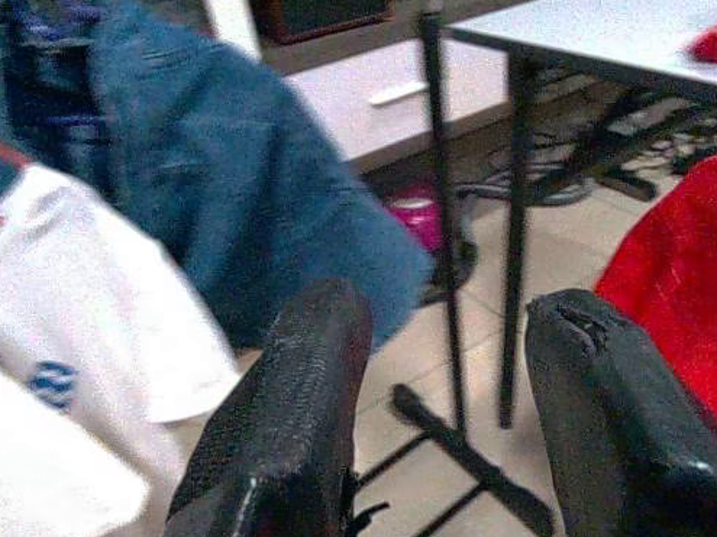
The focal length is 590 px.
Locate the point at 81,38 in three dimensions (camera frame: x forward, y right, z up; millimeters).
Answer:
(407, -185, 155)

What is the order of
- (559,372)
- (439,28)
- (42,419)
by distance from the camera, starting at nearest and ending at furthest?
(559,372), (42,419), (439,28)

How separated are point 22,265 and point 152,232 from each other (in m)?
0.081

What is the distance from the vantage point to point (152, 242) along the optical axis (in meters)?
0.393

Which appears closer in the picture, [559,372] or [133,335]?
[559,372]

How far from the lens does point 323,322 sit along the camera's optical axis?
0.267 feet

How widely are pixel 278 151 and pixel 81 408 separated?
243 mm

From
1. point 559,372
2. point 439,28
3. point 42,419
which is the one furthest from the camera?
point 439,28

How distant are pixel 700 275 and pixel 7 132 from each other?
18.71 inches

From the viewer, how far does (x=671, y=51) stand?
529mm

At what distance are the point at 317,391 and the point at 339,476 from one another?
1.2 centimetres

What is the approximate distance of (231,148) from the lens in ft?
1.359

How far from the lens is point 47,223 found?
0.371 metres

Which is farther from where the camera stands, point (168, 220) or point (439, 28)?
point (439, 28)

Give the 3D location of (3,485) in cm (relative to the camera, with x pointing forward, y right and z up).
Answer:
(36.9, -21.2, -13.1)

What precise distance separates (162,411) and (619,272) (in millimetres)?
368

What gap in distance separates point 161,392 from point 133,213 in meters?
0.133

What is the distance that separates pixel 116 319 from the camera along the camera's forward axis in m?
0.418

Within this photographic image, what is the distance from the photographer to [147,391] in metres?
0.444

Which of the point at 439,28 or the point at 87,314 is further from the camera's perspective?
the point at 439,28

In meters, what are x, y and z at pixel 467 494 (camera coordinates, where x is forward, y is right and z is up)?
(0.991, 0.186, -0.385)

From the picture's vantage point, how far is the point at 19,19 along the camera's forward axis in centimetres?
41.2

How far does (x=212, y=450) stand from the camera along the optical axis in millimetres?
65
